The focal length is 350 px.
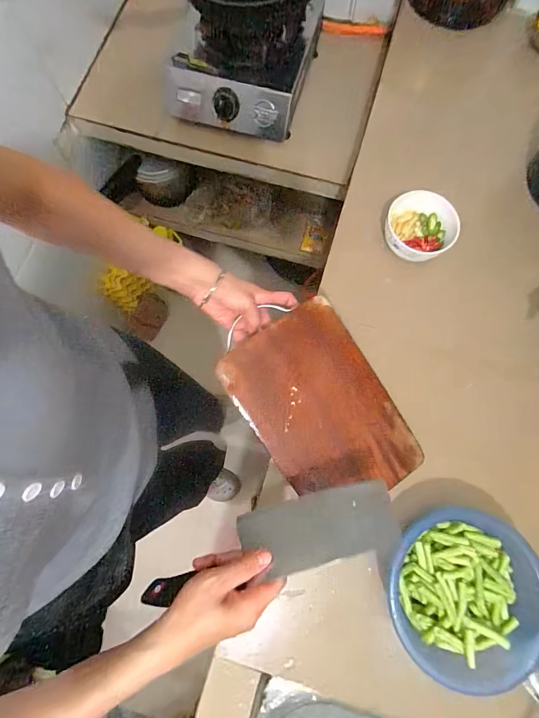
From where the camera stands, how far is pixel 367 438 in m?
0.470

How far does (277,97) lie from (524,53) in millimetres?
492

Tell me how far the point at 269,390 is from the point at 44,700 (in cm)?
34.4

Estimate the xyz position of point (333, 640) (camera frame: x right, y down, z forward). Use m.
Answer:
(0.087, 0.382, 0.473)

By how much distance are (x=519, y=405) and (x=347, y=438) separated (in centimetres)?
36.6

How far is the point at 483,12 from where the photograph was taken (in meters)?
0.673

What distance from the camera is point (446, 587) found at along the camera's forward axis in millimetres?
430

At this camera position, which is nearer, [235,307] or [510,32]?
[235,307]

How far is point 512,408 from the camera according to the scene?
0.620m

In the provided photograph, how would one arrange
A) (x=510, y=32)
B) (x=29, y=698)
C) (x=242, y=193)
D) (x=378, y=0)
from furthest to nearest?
(x=242, y=193)
(x=378, y=0)
(x=510, y=32)
(x=29, y=698)

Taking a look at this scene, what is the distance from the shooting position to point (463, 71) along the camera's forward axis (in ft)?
2.413

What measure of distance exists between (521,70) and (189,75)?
2.230ft

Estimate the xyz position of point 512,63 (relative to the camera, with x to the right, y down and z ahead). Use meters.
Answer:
(0.493, -0.599, 0.706)

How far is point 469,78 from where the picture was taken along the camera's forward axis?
0.740 meters

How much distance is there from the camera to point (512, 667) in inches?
15.87

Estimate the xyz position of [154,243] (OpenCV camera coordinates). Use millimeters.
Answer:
(-133, -133, 399)

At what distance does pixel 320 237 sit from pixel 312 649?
992mm

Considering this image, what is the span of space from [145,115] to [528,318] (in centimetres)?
93.0

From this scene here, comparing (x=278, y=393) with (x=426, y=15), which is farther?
(x=426, y=15)

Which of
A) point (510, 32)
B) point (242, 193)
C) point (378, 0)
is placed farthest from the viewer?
point (242, 193)

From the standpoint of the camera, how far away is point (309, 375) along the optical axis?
0.462 metres

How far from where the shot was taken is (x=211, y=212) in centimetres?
113.2
